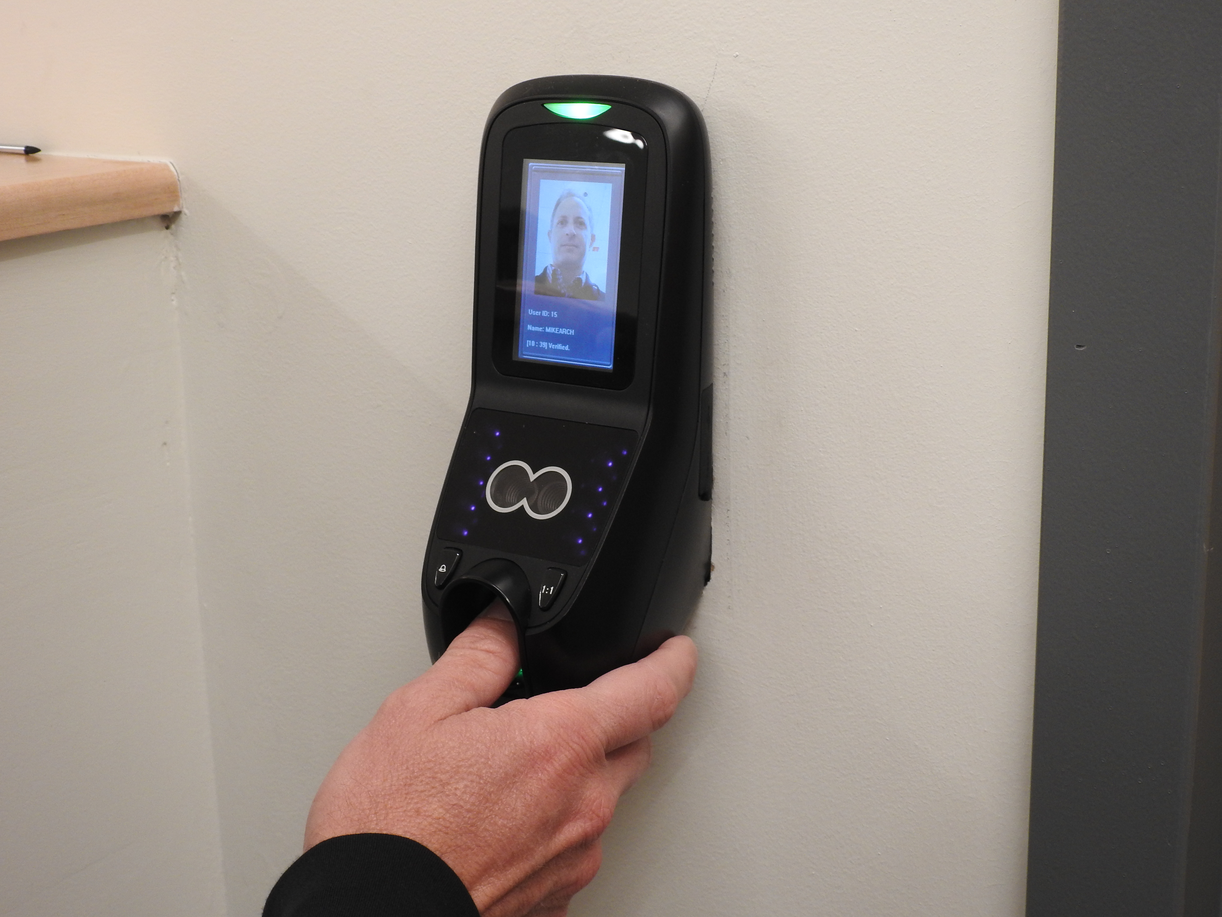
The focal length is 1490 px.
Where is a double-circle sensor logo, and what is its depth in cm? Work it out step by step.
Location: (528, 489)
Endpoints: (484, 488), (572, 492)
Apparent span = sqrt((572 - 484)^2 + (492 - 488)^2) = 88 px
Real span: about 2.9 cm
Distance = focal length * real span / apparent span = 1490 * 2.9 / 88 = 49.1 cm
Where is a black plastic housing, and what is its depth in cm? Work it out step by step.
Location: (592, 409)
Endpoints: (562, 687), (626, 81)
Apparent span = sqrt((626 - 562)^2 + (687 - 81)^2) = 609 px
Real span: about 19.6 cm
Distance = focal length * real span / apparent span = 1490 * 19.6 / 609 = 48.0 cm
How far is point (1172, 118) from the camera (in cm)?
40.8
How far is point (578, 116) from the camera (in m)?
0.473
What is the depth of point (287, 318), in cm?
59.1
